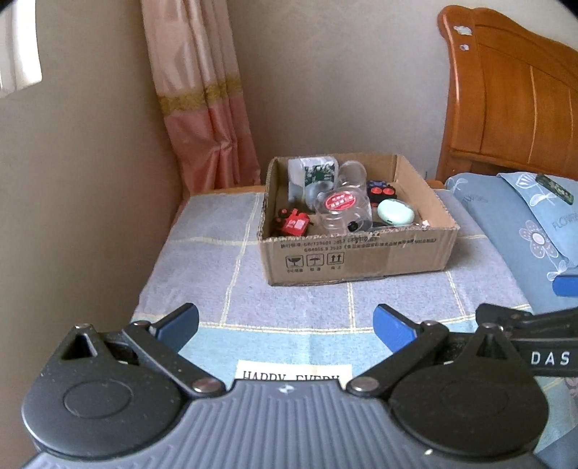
In this photo, of point 434,167 and point 427,232, the more distant one is point 434,167.
As far as I can tell, point 165,160 is 0.717 metres from the camera.
The distance of point 494,106 from point 165,160 is about 1.067 metres.
